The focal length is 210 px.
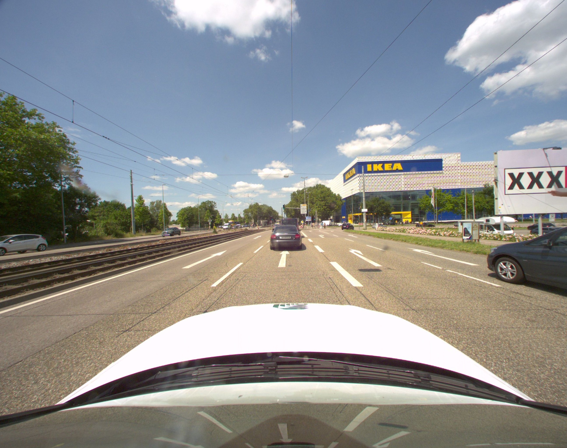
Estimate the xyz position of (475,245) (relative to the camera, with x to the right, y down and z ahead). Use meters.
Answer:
(9.37, 1.11, 10.57)

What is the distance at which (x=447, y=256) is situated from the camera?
895 cm

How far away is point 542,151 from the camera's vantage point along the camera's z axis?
1399cm

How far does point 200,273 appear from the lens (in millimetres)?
6605

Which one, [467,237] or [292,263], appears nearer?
[292,263]

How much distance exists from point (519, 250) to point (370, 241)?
11.8 m

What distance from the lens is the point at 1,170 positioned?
56.7ft

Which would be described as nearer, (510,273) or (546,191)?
(510,273)

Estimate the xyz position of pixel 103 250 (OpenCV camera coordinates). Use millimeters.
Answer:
(-12620, 1884, 14554)

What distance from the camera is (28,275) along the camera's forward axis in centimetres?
731

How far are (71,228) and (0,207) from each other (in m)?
7.60

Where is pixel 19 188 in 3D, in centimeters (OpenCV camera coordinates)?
(-2786, -348, 2203)

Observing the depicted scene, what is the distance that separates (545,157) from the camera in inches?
551

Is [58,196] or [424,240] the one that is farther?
[58,196]

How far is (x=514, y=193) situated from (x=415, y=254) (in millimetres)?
10779

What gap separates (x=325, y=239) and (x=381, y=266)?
471 inches

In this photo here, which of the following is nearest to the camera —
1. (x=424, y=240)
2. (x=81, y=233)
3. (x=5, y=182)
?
(x=424, y=240)

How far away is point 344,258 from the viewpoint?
9037 millimetres

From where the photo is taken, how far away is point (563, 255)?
164 inches

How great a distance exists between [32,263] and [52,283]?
683 centimetres

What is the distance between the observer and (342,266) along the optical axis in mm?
7299

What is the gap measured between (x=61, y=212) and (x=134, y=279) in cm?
3260

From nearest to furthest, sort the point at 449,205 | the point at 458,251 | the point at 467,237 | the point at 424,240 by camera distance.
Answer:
the point at 458,251 → the point at 467,237 → the point at 424,240 → the point at 449,205
